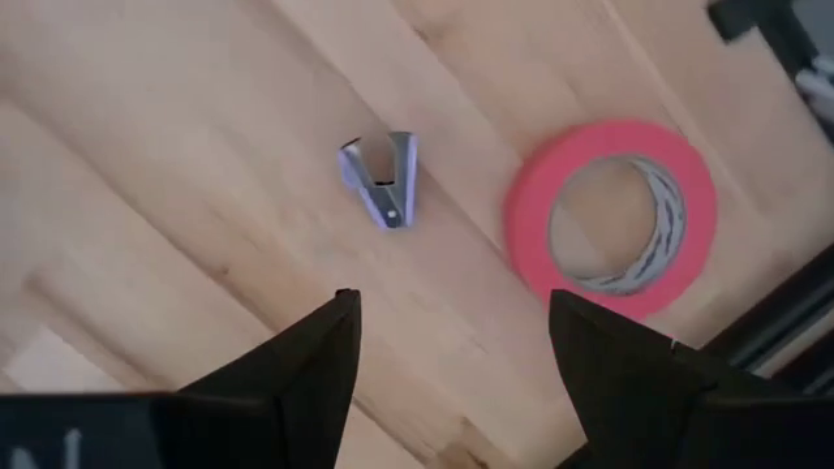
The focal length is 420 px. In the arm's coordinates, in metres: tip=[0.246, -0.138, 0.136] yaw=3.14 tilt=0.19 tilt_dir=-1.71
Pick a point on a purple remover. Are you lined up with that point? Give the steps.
Purple remover: pixel (390, 209)
Where the gripper would land: (432, 231)
Error right in the picture ≈ -0.024 m
Error up in the picture ≈ 0.016 m
Picture right, in the arm's axes = (cos(yaw), sin(yaw)) = (cos(3.14), sin(3.14)) = (-1.000, 0.002)
Picture up, in the arm's axes = (-sin(yaw), cos(yaw)) = (-0.002, -1.000)
Move = error right · picture right + error up · picture up = -0.024 · (-1.000, 0.002) + 0.016 · (-0.002, -1.000) = (0.024, -0.016) m
New position = tip + move = (0.246, -0.138) + (0.024, -0.016) = (0.270, -0.154) m
Distance to move = √(0.024² + (-0.016)²) = 0.029 m
Lined up (within 0.02 m)? 0.029 ≥ 0.02, so no
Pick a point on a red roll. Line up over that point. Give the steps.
Red roll: pixel (613, 214)
Where the gripper would land: (432, 231)
Error right in the picture ≈ 0.113 m
Error up in the picture ≈ 0.009 m
Picture right, in the arm's axes = (cos(yaw), sin(yaw)) = (cos(3.14), sin(3.14)) = (-1.000, 0.002)
Picture up, in the arm's axes = (-sin(yaw), cos(yaw)) = (-0.002, -1.000)
Move = error right · picture right + error up · picture up = 0.113 · (-1.000, 0.002) + 0.009 · (-0.002, -1.000) = (-0.113, -0.009) m
New position = tip + move = (0.246, -0.138) + (-0.113, -0.009) = (0.133, -0.147) m
Distance to move = √((-0.113)² + (-0.009)²) = 0.113 m
Lined up already (within 0.02 m)? 0.113 ≥ 0.02, so no
